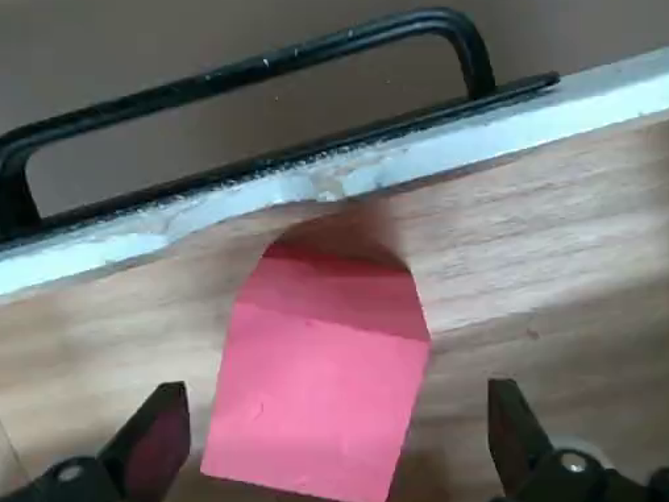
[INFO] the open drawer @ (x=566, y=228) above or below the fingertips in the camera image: above
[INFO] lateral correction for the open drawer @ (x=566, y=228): right
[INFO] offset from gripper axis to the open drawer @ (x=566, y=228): right by 8.8 centimetres, up by 3.8 centimetres
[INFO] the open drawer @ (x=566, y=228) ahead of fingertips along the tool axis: 5.7 centimetres
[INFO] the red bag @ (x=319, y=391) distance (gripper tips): 1.0 centimetres
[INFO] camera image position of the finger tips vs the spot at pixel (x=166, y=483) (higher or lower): higher
